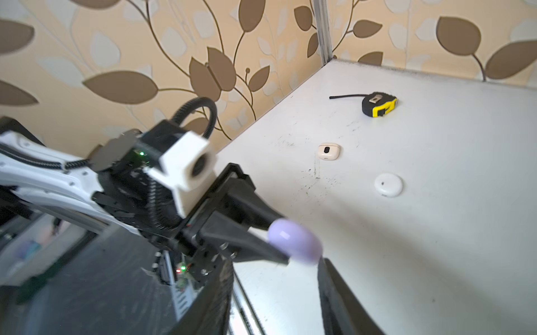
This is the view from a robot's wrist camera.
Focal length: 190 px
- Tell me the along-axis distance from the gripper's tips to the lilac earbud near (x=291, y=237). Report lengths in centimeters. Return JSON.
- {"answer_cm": 5.4}
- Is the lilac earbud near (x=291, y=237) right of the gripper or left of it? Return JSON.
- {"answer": "right"}
